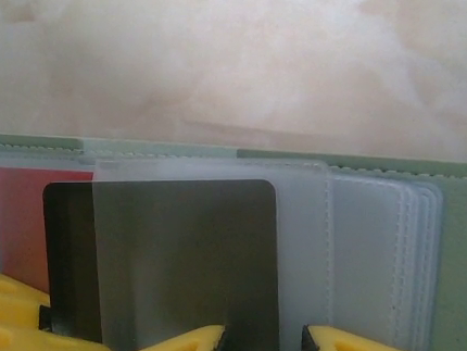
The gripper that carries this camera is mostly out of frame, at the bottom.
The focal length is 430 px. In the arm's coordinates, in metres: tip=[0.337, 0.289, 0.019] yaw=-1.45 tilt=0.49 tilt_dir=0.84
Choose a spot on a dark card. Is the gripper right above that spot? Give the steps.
Dark card: at (190, 247)
Going straight down, the gripper lands at: (268, 346)
Offset right in the image ≈ -0.018 m
Offset up in the image ≈ 0.021 m
Image right, in the arm's axes = (cos(yaw), sin(yaw)) = (cos(-1.45), sin(-1.45)) = (0.121, -0.993)
Image up, in the arm's axes = (-sin(yaw), cos(yaw)) = (0.993, 0.121)
Move = offset right * image right + offset up * image up = -0.018 * (0.121, -0.993) + 0.021 * (0.993, 0.121) = (0.019, 0.020) m
Goal = tip + move = (0.337, 0.289) + (0.019, 0.020) = (0.356, 0.309) m
Distance to move = sqrt(0.019^2 + 0.020^2) = 0.028 m
Lined up (within 0.02 m)? 0.028 >= 0.02, so no
